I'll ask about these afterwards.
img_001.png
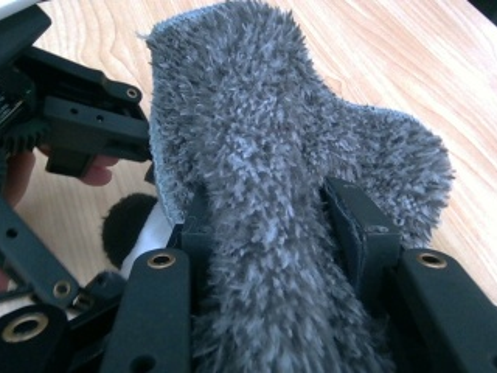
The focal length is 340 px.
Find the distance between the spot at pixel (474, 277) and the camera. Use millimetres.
217
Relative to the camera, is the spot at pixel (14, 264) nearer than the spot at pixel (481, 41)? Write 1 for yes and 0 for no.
1
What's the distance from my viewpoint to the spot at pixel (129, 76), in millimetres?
283
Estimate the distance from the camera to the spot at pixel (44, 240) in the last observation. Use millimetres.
218
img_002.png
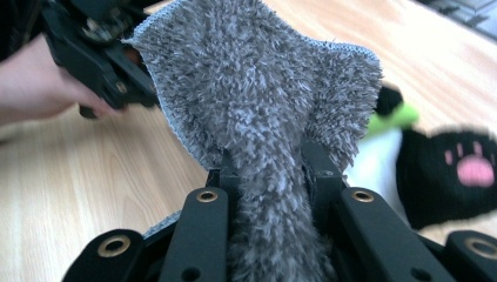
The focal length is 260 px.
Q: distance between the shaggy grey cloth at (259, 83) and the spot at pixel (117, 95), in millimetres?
120
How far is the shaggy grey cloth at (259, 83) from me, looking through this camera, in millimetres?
96
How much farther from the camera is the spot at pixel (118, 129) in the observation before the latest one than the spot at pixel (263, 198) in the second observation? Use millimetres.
70
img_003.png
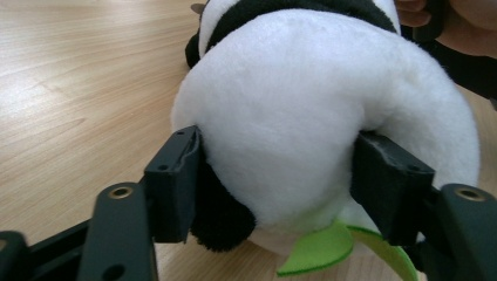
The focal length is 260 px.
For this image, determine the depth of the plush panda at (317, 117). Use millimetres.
91
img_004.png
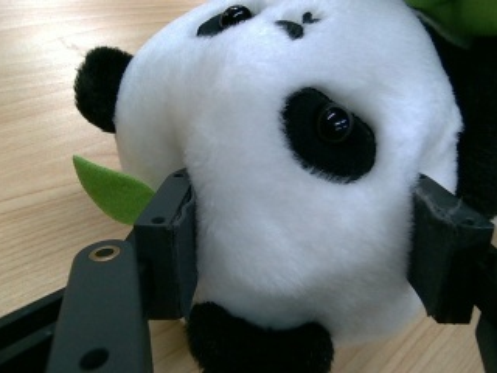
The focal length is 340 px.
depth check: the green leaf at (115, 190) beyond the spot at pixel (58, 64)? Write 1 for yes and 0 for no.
0
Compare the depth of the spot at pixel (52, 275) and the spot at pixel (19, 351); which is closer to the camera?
spot at pixel (19, 351)
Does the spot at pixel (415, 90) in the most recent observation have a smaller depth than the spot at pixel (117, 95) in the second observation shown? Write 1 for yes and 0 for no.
1
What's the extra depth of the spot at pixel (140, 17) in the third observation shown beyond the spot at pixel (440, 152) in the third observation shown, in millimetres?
210
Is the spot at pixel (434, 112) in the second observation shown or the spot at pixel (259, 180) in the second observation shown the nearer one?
spot at pixel (259, 180) in the second observation shown
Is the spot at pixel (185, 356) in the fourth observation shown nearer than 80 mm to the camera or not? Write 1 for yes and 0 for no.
0
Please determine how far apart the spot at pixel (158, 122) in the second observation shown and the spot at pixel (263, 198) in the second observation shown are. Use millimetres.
256
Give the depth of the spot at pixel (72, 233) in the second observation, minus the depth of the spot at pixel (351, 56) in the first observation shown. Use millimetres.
-63
